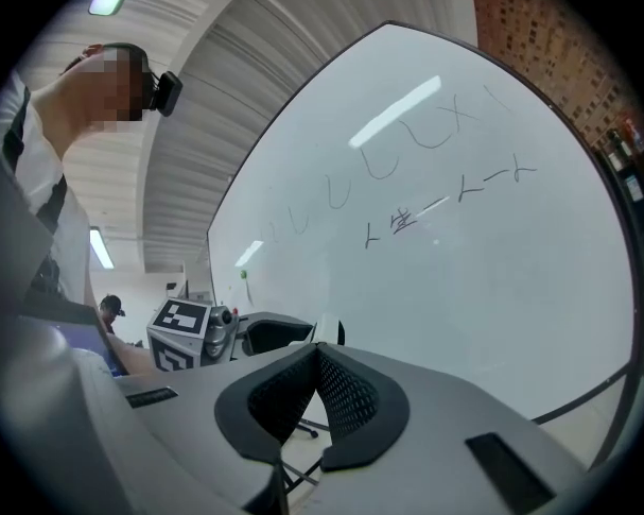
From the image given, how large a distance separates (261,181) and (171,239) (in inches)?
115.64

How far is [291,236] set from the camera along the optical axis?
0.351 meters

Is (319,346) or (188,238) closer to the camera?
(319,346)

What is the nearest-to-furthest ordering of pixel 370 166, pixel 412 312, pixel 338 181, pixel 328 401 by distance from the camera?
pixel 328 401
pixel 412 312
pixel 370 166
pixel 338 181

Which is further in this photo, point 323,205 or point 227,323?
point 323,205

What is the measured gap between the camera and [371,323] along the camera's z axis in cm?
23.4

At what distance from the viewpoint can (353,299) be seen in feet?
0.836

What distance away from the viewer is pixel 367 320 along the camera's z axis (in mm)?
239

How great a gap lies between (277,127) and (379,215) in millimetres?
438

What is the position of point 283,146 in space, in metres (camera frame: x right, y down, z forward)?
(-0.103, -0.302, 0.381)

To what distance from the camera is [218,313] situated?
17.2cm

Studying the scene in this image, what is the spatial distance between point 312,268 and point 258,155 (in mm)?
441

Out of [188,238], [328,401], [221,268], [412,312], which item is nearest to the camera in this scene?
[328,401]

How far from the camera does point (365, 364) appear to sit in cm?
7.3

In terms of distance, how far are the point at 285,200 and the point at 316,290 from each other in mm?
221

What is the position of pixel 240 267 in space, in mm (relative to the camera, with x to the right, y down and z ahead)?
(-280, 32, 516)

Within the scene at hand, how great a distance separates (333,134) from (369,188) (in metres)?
0.156

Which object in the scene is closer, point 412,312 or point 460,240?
point 460,240

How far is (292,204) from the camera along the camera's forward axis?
35.1 cm

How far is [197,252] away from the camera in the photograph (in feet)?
9.350

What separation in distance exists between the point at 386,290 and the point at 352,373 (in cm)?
17.6

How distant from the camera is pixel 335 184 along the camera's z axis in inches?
10.98

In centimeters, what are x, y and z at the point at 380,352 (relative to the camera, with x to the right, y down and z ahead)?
(9.2, 14.8, 22.2)
